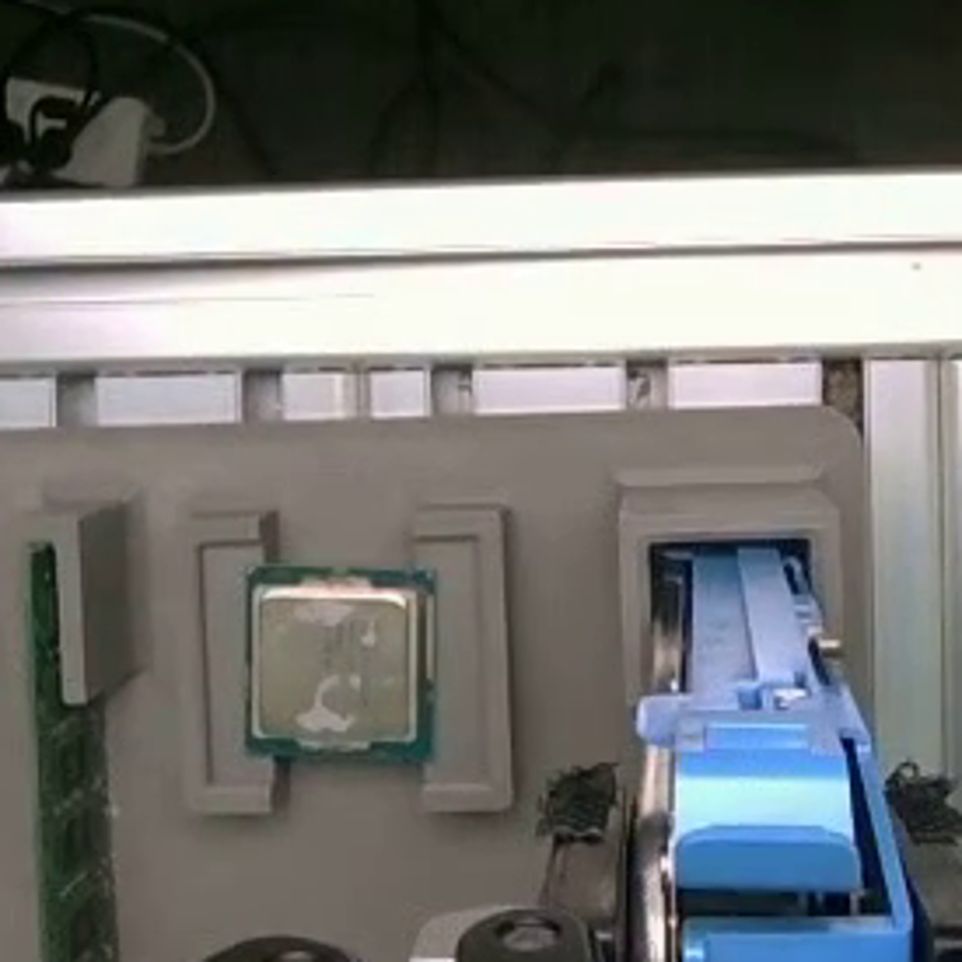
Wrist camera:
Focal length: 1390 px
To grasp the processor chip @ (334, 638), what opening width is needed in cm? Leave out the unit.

3.5

